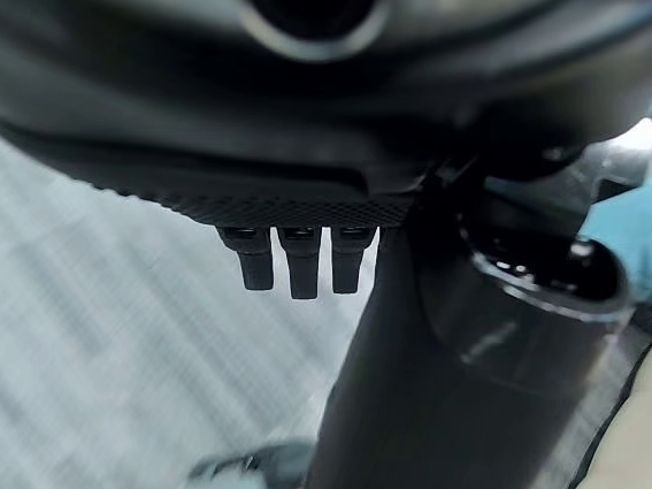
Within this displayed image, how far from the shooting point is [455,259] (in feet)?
0.20

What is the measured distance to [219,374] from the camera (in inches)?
23.63

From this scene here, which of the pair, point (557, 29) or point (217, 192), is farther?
point (217, 192)

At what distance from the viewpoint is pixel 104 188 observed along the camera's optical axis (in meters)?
0.08

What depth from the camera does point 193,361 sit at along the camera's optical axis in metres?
0.61

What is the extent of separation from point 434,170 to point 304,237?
6.6cm

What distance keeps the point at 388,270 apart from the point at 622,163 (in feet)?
0.17

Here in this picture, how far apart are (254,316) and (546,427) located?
1.985ft

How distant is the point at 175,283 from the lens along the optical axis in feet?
2.15

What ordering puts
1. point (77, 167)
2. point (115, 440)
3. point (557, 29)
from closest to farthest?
point (557, 29), point (77, 167), point (115, 440)

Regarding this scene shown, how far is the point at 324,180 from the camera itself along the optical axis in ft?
0.23

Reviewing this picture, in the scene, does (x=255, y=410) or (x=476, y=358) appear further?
(x=255, y=410)

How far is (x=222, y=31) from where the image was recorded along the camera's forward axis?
45 mm

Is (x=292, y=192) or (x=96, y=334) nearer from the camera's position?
(x=292, y=192)

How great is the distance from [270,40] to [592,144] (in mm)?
57

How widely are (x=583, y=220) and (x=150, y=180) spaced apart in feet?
0.27

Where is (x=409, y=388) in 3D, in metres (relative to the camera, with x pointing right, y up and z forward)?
(0.017, -0.030, 0.070)

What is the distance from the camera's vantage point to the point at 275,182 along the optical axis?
0.223 ft

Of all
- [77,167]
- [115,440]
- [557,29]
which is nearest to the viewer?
[557,29]

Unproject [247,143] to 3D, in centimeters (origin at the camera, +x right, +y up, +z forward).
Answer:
(-1.3, 1.7, 6.0)

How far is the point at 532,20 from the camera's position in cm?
4.4

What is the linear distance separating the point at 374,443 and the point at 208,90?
79 millimetres

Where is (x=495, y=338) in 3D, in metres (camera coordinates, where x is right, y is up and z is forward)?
(0.030, -0.017, 0.059)
